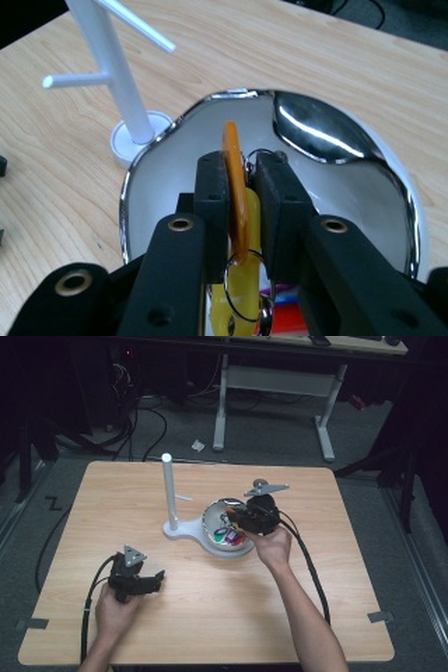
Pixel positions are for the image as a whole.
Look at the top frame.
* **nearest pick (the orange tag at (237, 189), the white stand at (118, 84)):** the orange tag
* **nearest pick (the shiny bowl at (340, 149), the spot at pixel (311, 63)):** the shiny bowl at (340, 149)
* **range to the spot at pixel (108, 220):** 24 cm
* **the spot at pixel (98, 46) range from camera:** 18 cm
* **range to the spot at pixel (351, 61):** 31 cm
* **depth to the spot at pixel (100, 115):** 30 cm
